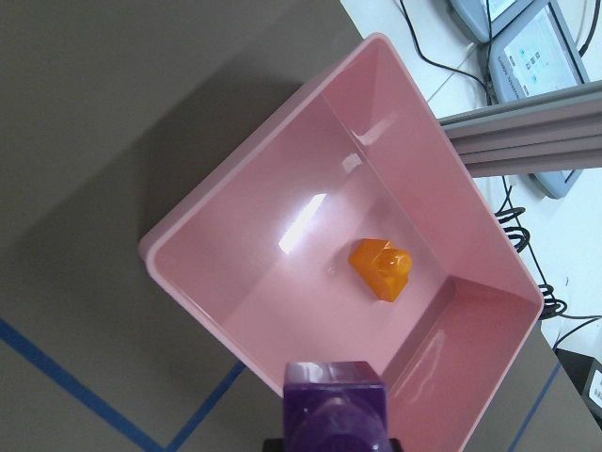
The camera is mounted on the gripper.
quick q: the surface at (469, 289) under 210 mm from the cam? No.
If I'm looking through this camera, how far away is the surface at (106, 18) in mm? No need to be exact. 329
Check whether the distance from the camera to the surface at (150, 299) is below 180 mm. No.
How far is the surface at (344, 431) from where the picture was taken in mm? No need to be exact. 121
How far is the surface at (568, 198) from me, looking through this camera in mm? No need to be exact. 832
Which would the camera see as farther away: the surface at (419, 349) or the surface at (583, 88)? surface at (419, 349)
